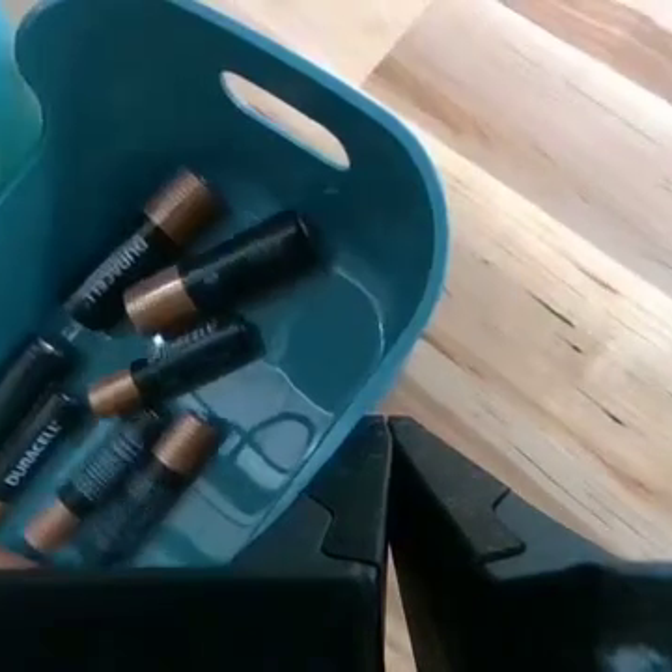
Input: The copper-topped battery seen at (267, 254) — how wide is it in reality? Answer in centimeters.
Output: 1.5 cm
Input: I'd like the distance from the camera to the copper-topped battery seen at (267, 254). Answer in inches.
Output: 5.7 in
